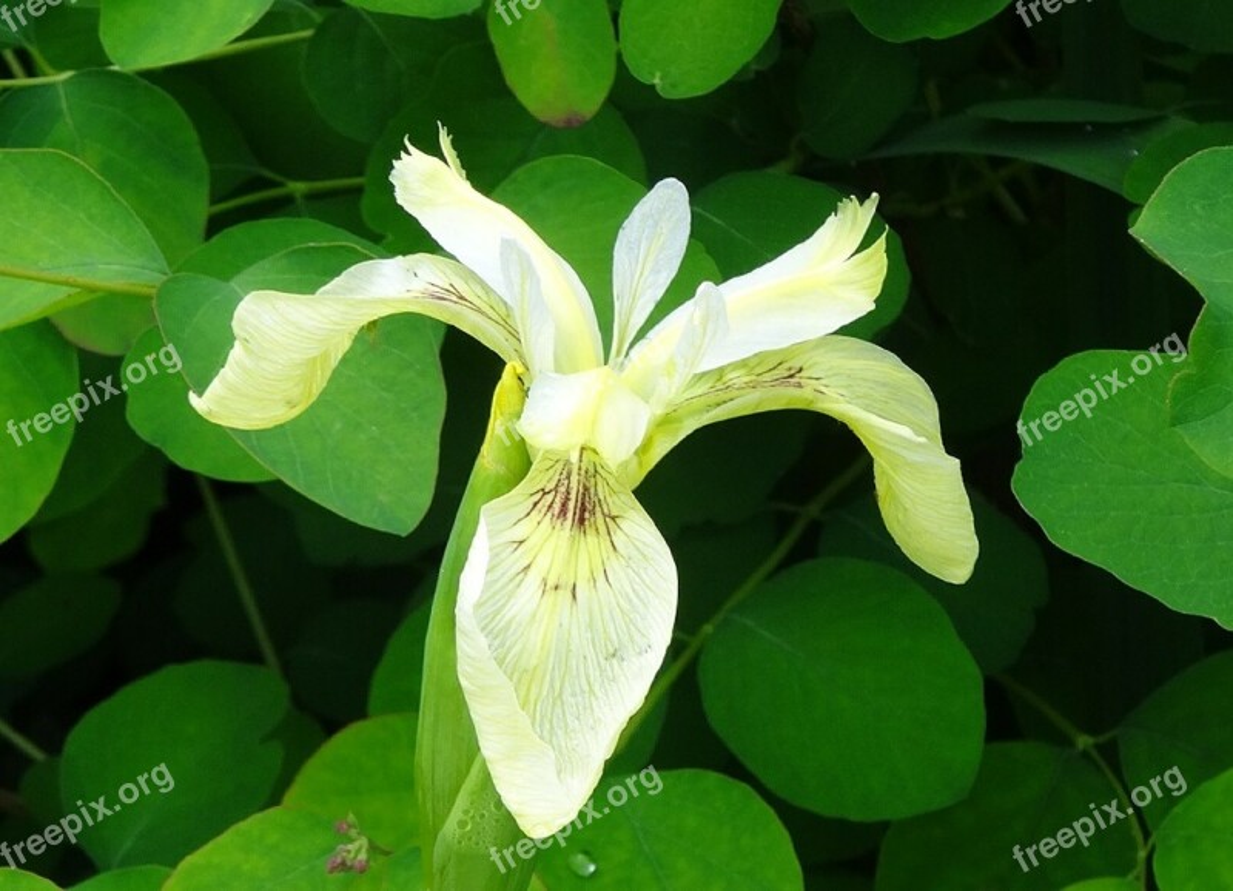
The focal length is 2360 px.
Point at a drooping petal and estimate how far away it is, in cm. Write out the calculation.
Position in the image: (560, 631)
Edge pixels: (535, 834), (584, 449)
Size in the image = sqrt((584 - 535)^2 + (834 - 449)^2) = 388 px
Real size ≈ 4.1 cm
Distance from the camera = focal length * real size / size in the image = 2360 * 4.1 / 388 = 24.9 cm
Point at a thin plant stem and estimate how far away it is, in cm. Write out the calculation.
Position in the image: (1085, 749)
Edge pixels: (1004, 674), (1150, 850)
Size in the image = sqrt((1150 - 1004)^2 + (850 - 674)^2) = 229 px
Real size ≈ 3.5 cm
Distance from the camera = focal length * real size / size in the image = 2360 * 3.5 / 229 = 36.1 cm
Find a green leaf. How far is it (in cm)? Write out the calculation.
Position in the image: (359, 396)
Edge pixels: (215, 248), (427, 507)
Size in the image = sqrt((427 - 215)^2 + (507 - 248)^2) = 335 px
Real size ≈ 4.4 cm
Distance from the camera = focal length * real size / size in the image = 2360 * 4.4 / 335 = 31.0 cm
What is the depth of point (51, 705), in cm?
50.0
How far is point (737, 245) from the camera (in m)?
0.348
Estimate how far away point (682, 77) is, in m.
0.319
